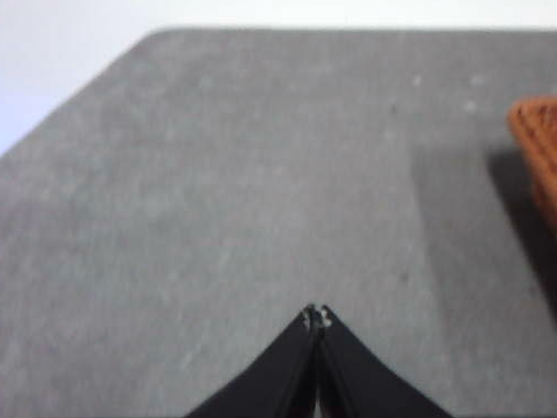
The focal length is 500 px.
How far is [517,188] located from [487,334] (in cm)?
14.9

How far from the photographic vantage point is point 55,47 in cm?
76.8

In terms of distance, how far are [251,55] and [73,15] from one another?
0.925 feet

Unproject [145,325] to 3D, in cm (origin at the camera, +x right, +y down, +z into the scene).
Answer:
(-7.4, 6.5, 28.6)

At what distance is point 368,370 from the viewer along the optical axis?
0.305 ft

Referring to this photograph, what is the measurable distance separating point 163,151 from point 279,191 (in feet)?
0.40

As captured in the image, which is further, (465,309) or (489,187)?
(489,187)

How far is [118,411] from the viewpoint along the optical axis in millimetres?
243

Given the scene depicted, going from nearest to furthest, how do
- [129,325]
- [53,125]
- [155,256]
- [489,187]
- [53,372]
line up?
[53,372], [129,325], [155,256], [489,187], [53,125]

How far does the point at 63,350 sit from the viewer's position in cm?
27.5

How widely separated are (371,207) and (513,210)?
0.10 meters

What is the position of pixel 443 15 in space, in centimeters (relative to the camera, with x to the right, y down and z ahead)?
(22.2, -26.1, 67.4)

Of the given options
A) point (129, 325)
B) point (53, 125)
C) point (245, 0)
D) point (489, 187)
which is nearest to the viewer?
point (129, 325)

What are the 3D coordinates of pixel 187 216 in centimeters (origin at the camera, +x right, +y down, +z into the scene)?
(-6.5, 0.5, 36.6)

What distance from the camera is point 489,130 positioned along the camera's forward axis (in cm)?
44.2

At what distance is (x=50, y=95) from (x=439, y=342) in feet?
2.44

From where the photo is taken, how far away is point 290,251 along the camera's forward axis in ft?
1.07

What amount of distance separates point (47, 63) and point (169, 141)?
436mm

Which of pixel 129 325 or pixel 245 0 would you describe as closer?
pixel 129 325

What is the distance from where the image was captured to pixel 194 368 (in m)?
0.26

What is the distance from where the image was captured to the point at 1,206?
0.39m

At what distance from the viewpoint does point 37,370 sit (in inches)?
10.48

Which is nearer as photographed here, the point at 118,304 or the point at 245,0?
the point at 118,304
